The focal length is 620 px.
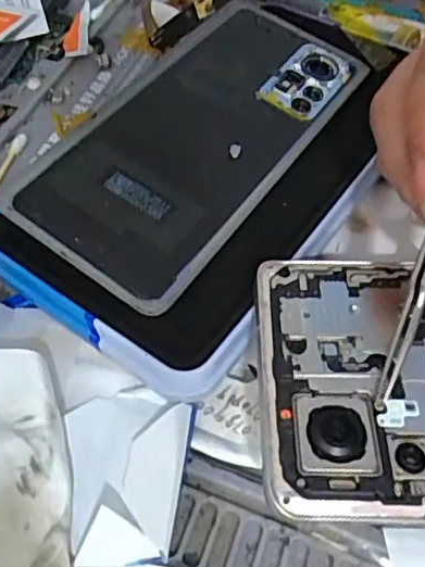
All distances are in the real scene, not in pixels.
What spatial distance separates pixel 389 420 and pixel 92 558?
3.27 inches

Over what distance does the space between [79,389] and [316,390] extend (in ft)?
0.239

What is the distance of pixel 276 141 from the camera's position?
9.54 inches

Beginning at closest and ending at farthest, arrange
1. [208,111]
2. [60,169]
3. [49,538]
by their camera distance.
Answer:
[49,538]
[60,169]
[208,111]

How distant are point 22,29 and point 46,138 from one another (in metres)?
0.059

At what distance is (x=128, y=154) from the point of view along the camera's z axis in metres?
0.227

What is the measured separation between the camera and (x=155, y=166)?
0.742 feet

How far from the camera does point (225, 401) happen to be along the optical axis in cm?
19.1

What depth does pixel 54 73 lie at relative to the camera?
29.0cm

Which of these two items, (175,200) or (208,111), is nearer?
(175,200)

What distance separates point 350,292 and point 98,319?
7.5 centimetres

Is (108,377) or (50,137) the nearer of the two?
(108,377)

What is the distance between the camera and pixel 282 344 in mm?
173

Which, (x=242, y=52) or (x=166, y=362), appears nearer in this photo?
(x=166, y=362)

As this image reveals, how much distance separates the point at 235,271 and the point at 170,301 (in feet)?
0.079

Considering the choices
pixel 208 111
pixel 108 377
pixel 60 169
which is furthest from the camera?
pixel 208 111

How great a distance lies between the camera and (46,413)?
17.4 cm

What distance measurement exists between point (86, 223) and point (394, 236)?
11.1 cm

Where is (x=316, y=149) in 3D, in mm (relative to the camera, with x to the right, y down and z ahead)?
(41, -53, 240)

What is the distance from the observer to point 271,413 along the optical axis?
0.162 metres

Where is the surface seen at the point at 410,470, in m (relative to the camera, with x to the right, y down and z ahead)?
(0.047, 0.044, 0.154)

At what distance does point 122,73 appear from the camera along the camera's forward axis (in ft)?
0.965

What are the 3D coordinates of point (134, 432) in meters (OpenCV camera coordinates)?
(-0.023, 0.043, 0.183)
